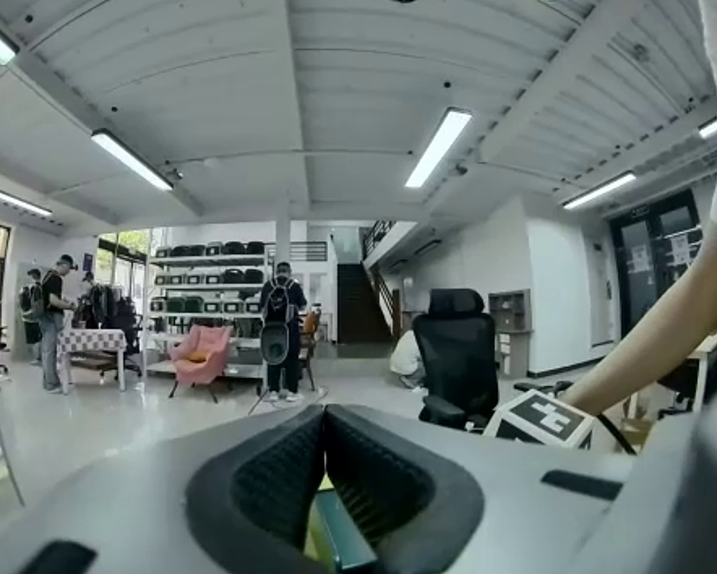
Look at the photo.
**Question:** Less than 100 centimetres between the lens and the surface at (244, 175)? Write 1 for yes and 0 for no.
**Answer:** 0

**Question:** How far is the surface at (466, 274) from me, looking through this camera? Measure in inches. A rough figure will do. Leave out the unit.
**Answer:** 192

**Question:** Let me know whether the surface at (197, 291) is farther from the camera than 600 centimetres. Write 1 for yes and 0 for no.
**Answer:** 0

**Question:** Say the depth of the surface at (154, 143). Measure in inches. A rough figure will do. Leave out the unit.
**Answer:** 74

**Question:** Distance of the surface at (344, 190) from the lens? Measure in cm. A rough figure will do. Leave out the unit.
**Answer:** 355

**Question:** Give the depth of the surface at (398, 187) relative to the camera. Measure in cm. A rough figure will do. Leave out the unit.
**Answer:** 353

